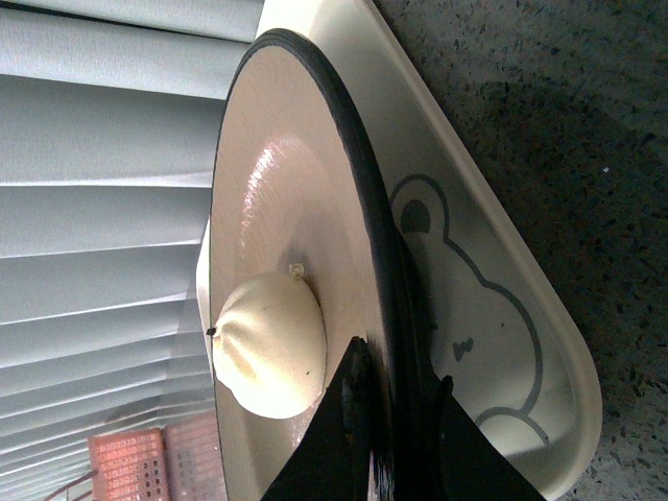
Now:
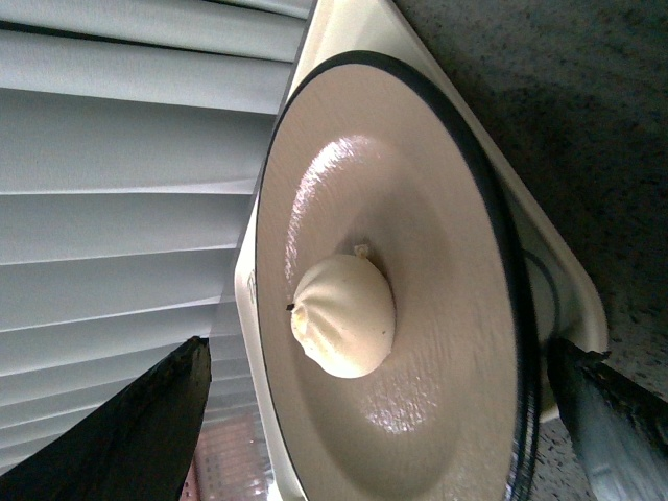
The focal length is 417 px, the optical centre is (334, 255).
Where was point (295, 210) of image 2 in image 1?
[245, 213]
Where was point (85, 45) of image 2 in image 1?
out of view
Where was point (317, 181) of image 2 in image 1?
[263, 182]
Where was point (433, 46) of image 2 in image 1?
[399, 27]
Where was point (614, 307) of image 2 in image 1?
[610, 371]
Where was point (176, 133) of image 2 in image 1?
[125, 119]
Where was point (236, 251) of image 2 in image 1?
[199, 248]
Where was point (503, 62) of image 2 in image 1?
[481, 48]
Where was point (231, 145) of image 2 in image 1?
[188, 134]
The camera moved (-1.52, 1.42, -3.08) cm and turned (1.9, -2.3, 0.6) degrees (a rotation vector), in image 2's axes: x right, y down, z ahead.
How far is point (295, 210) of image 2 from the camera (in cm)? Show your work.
In image 1: (245, 213)
Lens distortion: small
With the camera's turn undone = (245, 213) rotated by (-1.9, 2.3, -0.6) degrees = (262, 228)
Parallax in x = 262 - 295 = -33 px
Pixels from centre = 262 - 334 = -72 px
Depth = (focal length * move right - pixels from centre * move ahead) / parallax = (417 * (-1.52) - (-72) * (-3.08)) / (-33) = (-633.84 - 221.76) / (-33) = -855.6 / (-33) = 25.9 cm
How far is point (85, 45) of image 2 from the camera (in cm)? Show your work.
In image 1: out of view, so can't triangulate
Depth ~ 28.7 cm
